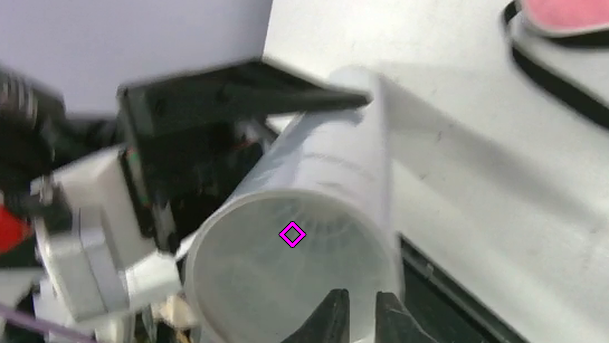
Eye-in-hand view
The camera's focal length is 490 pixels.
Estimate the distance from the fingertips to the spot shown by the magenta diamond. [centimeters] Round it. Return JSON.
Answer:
{"answer_cm": 6}
